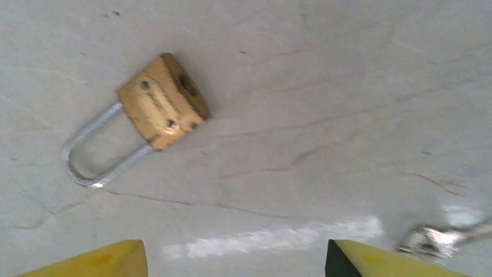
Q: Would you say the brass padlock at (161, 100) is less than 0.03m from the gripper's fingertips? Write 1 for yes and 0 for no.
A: 0
